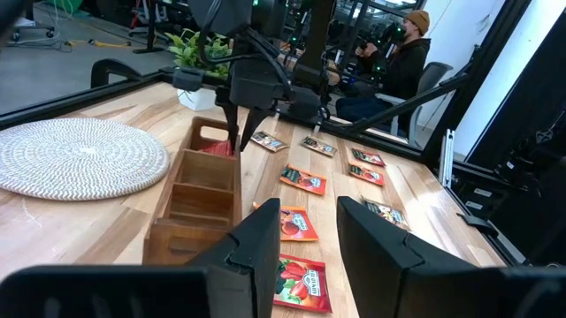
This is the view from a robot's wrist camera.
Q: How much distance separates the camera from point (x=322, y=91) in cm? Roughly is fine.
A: Approximately 70 cm
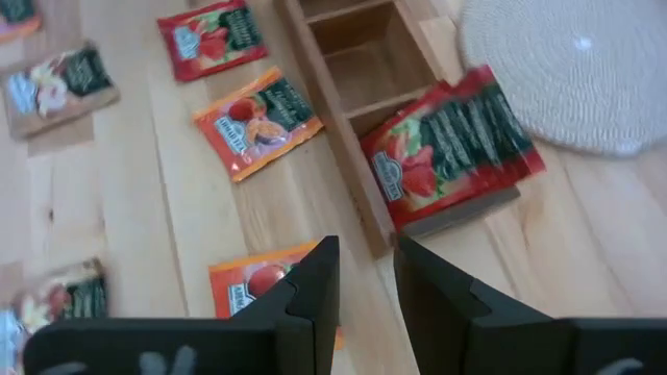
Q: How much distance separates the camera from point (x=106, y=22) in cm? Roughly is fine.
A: Approximately 28 cm
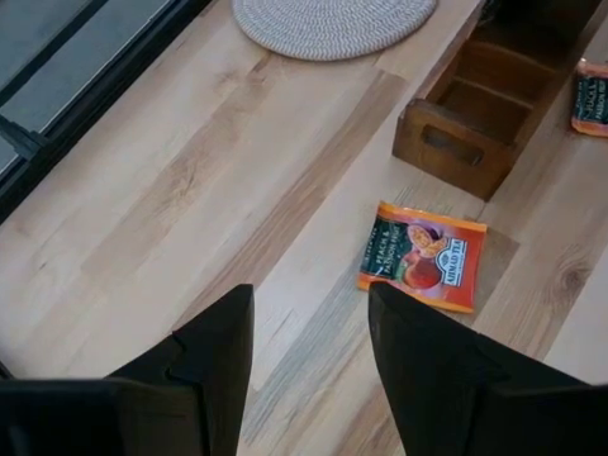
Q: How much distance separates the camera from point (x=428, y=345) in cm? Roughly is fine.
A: Approximately 7 cm
